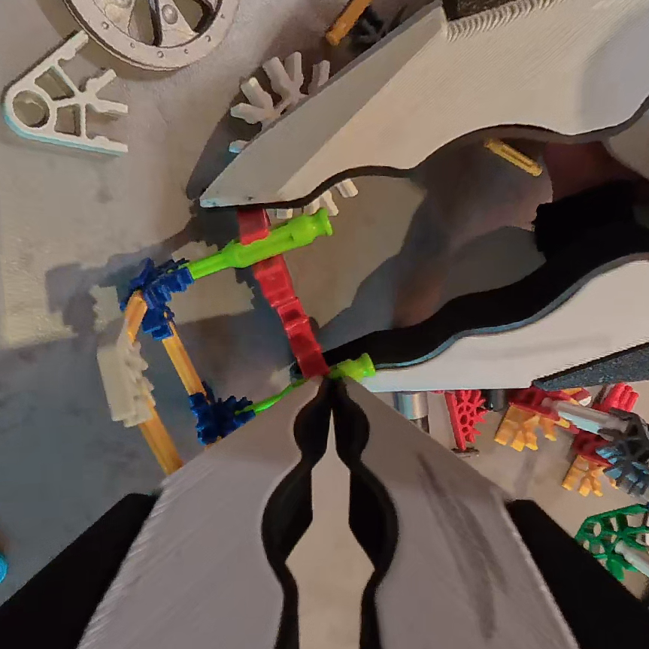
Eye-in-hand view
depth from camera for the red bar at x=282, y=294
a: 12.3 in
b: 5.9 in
b
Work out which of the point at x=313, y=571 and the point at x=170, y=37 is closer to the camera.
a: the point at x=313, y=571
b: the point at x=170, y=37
b
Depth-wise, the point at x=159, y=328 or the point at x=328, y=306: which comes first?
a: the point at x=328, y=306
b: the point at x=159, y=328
b
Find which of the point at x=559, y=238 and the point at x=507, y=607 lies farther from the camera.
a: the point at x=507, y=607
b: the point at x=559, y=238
b
